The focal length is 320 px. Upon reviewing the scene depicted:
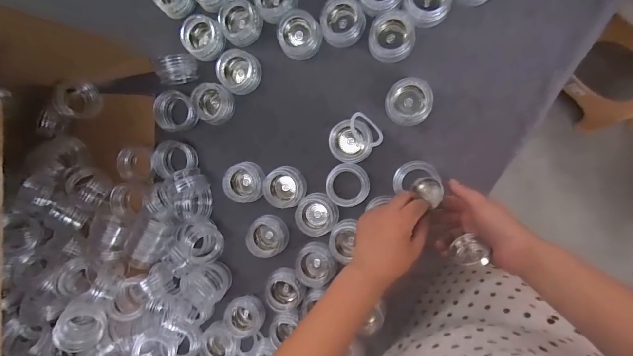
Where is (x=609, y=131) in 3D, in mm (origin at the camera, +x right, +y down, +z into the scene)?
(906, -143, 988)

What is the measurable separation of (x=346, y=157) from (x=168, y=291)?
36.8cm

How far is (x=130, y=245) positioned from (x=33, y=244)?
0.165m

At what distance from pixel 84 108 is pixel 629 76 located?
1.370 m

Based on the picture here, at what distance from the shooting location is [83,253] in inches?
21.49

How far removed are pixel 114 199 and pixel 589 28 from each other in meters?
0.748

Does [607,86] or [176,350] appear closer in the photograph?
[176,350]

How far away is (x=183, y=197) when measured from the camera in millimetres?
488

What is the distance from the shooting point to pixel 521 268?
1.048ft

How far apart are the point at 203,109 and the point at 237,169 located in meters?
0.113

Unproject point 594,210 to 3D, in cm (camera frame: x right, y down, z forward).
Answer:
(90.8, 10.7, 104.2)

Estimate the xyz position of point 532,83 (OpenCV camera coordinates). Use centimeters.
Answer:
(28.9, -12.6, 42.6)

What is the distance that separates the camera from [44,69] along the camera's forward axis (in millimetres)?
499

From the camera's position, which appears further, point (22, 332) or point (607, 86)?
point (607, 86)

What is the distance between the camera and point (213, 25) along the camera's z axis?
48.5 cm

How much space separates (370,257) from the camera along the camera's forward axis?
35.7 centimetres

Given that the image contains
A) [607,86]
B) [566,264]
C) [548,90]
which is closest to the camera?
[566,264]

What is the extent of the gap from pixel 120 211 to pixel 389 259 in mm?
464

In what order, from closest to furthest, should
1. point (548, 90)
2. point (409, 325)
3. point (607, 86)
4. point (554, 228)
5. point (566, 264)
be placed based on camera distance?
point (566, 264) → point (548, 90) → point (409, 325) → point (607, 86) → point (554, 228)

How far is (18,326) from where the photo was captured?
0.519 meters

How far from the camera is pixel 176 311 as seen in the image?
1.623ft

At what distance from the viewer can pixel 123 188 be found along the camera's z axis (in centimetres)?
55.5
